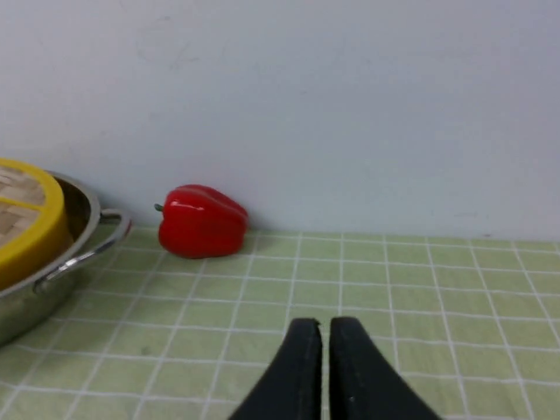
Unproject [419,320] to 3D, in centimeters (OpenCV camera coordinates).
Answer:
(12.4, 9.8, 46.2)

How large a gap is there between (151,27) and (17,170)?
0.20 metres

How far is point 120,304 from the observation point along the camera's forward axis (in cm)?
49.9

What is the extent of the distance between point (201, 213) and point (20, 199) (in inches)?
6.35

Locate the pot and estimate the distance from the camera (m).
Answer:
[10,310], 0.415 m

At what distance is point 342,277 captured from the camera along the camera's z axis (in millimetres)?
525

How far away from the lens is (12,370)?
1.401 feet

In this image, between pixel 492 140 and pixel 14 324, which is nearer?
pixel 14 324

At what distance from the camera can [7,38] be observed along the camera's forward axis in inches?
20.83

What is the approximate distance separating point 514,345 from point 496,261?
13.0cm

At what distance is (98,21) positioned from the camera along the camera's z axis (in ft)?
1.67

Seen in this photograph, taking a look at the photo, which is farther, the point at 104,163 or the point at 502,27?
the point at 104,163

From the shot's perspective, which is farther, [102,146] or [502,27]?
[102,146]

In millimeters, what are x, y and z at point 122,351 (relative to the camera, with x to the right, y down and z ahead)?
(-129, 117, 443)

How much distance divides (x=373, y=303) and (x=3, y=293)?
11.93 inches

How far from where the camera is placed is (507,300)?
48.5cm

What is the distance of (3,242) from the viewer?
43.9 centimetres

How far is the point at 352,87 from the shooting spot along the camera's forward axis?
1.684 feet
